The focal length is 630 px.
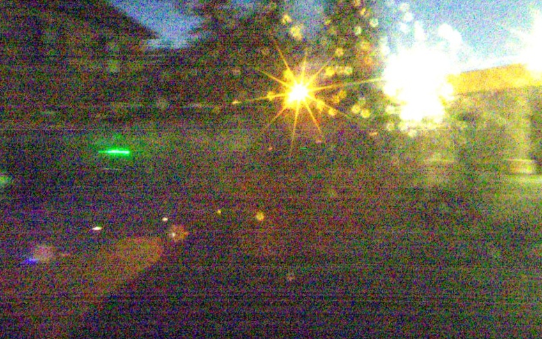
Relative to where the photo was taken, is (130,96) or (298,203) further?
(130,96)

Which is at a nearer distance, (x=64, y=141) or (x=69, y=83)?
(x=64, y=141)

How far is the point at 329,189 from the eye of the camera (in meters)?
8.88

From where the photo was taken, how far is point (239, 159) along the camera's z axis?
17499 mm

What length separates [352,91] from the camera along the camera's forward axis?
1081 cm

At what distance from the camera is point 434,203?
1415 cm

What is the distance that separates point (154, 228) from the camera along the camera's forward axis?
1233 cm

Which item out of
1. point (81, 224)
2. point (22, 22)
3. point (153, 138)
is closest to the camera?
point (81, 224)

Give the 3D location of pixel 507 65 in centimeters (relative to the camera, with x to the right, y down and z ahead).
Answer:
(2037, -864, 5515)

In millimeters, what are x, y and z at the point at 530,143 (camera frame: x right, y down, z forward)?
(22120, -2144, 54751)

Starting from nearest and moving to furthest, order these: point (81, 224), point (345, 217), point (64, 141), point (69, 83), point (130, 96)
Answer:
point (345, 217) → point (81, 224) → point (64, 141) → point (69, 83) → point (130, 96)

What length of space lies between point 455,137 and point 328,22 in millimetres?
4779

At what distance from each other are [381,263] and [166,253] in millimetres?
3270

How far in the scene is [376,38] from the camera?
12.7 meters

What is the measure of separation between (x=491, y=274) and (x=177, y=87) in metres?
16.8

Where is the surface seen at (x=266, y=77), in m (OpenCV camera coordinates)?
(-0.07, -1.29, 9.14)

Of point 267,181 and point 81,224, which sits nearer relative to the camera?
point 267,181

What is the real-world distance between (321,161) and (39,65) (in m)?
16.3

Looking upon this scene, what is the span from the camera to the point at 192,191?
1626 cm

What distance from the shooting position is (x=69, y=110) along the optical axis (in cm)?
2408

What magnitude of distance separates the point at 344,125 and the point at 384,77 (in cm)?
254

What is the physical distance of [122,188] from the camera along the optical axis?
55.9ft

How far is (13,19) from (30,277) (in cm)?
1588
